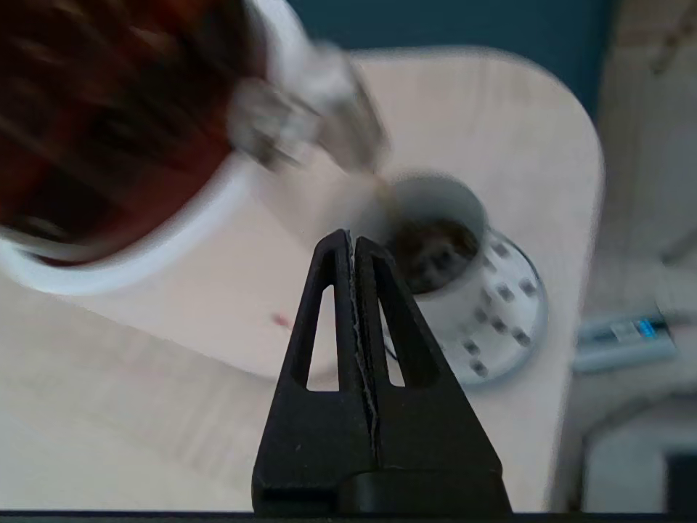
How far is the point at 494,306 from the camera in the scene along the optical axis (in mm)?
355

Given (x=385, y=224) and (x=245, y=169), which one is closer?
(x=245, y=169)

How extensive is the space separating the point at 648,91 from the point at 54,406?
1370mm

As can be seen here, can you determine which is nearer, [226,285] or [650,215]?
[226,285]

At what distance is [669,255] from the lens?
101.6cm

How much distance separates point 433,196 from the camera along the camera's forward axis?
29.9cm

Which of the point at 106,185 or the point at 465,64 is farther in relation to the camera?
the point at 465,64

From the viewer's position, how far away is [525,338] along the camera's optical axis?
13.34 inches

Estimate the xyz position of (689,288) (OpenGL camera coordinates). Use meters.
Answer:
(0.661, -0.054, -0.983)

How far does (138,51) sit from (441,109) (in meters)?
0.375

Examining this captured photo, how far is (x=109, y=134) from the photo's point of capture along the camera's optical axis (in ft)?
0.641

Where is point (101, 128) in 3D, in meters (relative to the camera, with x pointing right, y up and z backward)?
(-0.105, 0.056, -0.192)

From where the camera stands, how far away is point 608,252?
1049 millimetres

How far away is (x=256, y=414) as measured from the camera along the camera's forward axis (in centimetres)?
42.7

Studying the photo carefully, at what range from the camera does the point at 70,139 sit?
18.7 cm

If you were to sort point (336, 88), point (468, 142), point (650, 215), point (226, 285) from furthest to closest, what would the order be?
point (650, 215), point (468, 142), point (226, 285), point (336, 88)

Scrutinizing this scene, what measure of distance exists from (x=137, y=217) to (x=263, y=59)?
10.3 centimetres

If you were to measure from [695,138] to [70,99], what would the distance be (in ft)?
4.247

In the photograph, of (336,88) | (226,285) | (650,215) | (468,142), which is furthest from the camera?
(650,215)

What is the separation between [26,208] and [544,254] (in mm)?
369

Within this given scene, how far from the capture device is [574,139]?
443 mm

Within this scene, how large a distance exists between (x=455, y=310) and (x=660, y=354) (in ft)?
2.712

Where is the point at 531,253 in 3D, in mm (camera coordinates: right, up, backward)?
(151, 7, -411)
